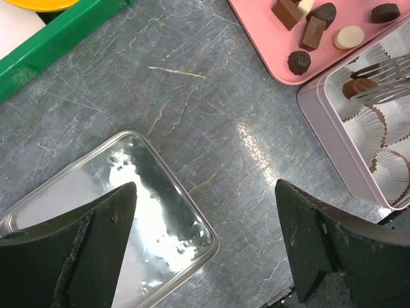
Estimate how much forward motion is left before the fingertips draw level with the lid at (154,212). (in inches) 2.2 in
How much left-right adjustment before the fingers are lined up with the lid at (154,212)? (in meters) Left 0.062 m
